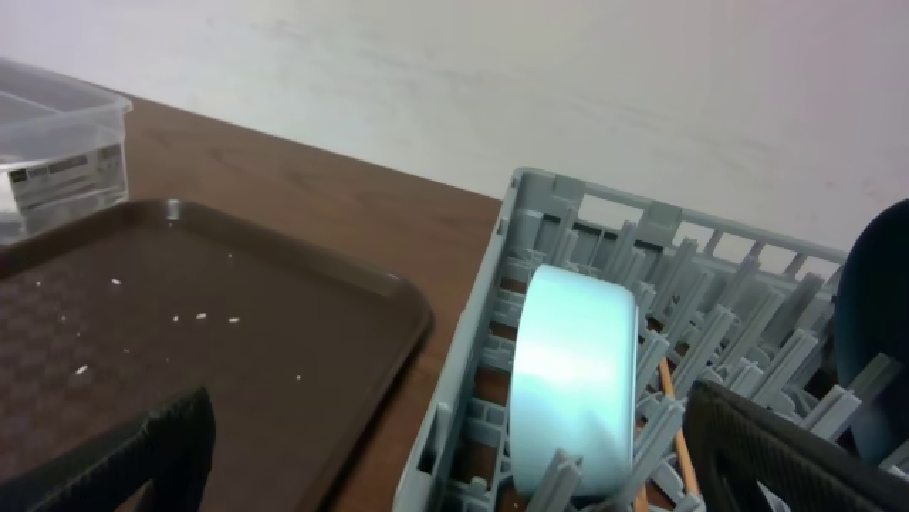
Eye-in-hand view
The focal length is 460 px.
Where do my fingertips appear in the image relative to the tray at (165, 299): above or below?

Below

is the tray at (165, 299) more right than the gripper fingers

No

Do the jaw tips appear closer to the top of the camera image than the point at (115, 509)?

Yes

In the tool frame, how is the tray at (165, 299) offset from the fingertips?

21.2 centimeters to the left; 10.0 centimeters down; 22.1 centimeters forward

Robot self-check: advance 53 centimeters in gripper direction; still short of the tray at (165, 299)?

No

